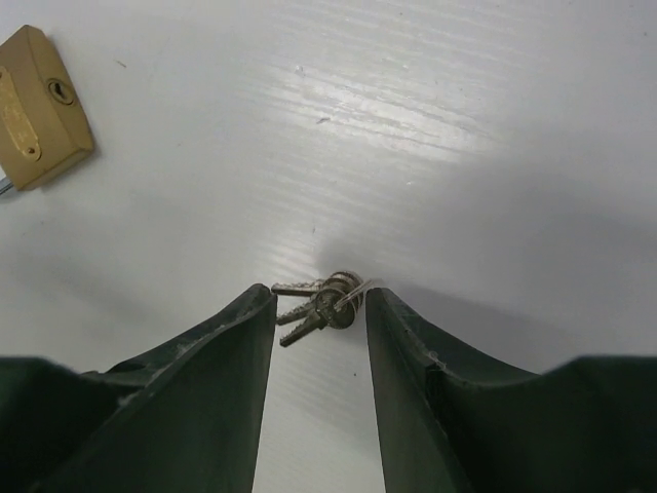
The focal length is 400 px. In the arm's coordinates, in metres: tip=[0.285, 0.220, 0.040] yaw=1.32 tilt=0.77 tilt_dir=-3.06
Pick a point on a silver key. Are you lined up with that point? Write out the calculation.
Silver key: pixel (332, 292)
Going straight down, the gripper lands at: (338, 277)
Offset right in the picture ~ -0.003 m
Offset up in the picture ~ -0.006 m
Picture right, in the arm's axes = (cos(yaw), sin(yaw)) = (cos(1.32), sin(1.32)) = (0.248, 0.969)
Picture up, in the arm's axes = (-sin(yaw), cos(yaw)) = (-0.969, 0.248)
Move = offset right * picture right + offset up * picture up = -0.003 * (0.248, 0.969) + (-0.006) * (-0.969, 0.248) = (0.005, -0.004) m
Goal = tip + move = (0.285, 0.220) + (0.005, -0.004) = (0.290, 0.216) m
Length of the move = sqrt(0.005**2 + (-0.004)**2) = 0.006 m
Lined up (within 0.02 m)? 0.006 < 0.02, so yes
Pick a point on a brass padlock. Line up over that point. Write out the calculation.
Brass padlock: pixel (46, 138)
Going straight down, the gripper lands at: (338, 277)
Offset right in the picture ~ -0.145 m
Offset up in the picture ~ 0.063 m
Picture right, in the arm's axes = (cos(yaw), sin(yaw)) = (cos(1.32), sin(1.32)) = (0.248, 0.969)
Picture up, in the arm's axes = (-sin(yaw), cos(yaw)) = (-0.969, 0.248)
Move = offset right * picture right + offset up * picture up = -0.145 * (0.248, 0.969) + 0.063 * (-0.969, 0.248) = (-0.097, -0.125) m
Goal = tip + move = (0.285, 0.220) + (-0.097, -0.125) = (0.188, 0.095) m
Length of the move = sqrt((-0.097)**2 + (-0.125)**2) = 0.158 m
Lined up already (within 0.02 m)? 0.158 >= 0.02, so no
